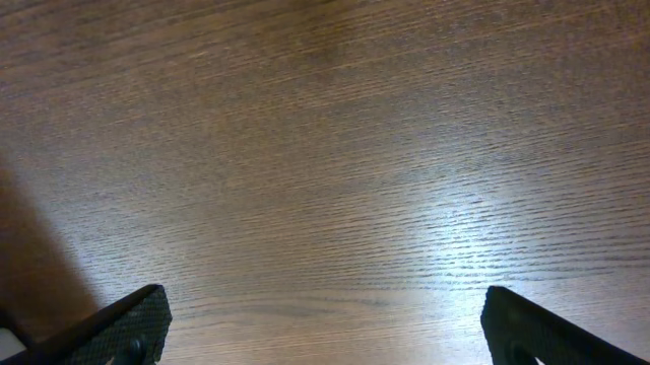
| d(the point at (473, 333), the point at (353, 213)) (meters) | 0.126 |
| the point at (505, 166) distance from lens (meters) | 0.164 |
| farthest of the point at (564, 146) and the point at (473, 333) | point at (473, 333) |
